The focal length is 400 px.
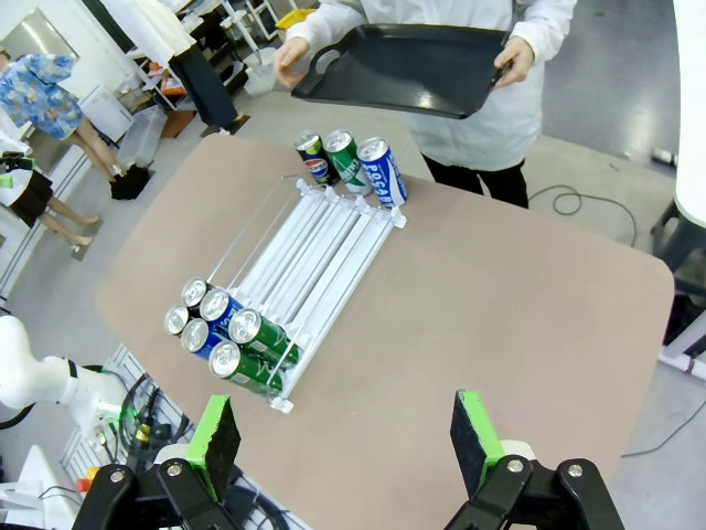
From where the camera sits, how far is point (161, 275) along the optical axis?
0.87m

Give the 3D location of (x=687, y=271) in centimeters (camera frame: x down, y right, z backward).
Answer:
(-2.1, 129.1, -117.3)

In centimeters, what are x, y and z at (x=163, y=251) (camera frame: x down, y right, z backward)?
(-6.1, -46.4, -90.2)

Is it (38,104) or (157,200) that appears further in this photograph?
(38,104)

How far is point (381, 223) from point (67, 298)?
2.91 m

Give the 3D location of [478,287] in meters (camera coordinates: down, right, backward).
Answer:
(0.017, 0.187, -0.589)

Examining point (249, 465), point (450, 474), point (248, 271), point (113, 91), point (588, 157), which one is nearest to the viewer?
point (450, 474)

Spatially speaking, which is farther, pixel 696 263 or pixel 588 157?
pixel 588 157

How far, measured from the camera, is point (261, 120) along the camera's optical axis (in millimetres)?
2567

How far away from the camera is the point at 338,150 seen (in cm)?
64.6

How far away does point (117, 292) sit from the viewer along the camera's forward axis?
0.91 m

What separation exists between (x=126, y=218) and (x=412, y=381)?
2.79 meters

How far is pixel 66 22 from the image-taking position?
253.0 cm

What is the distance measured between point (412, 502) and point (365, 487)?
70mm

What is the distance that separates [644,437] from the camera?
3.494ft

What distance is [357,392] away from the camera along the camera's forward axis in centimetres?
58.0

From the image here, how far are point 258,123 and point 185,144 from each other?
24.66 inches

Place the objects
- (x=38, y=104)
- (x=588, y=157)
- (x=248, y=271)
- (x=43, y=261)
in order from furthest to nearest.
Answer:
1. (x=43, y=261)
2. (x=38, y=104)
3. (x=588, y=157)
4. (x=248, y=271)

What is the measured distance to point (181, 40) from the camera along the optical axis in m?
1.85

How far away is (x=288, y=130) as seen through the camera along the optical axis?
239.6 cm

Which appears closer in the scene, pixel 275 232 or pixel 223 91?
pixel 275 232

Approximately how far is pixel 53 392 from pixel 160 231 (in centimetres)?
49.0

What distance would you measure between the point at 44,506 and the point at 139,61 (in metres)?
3.52
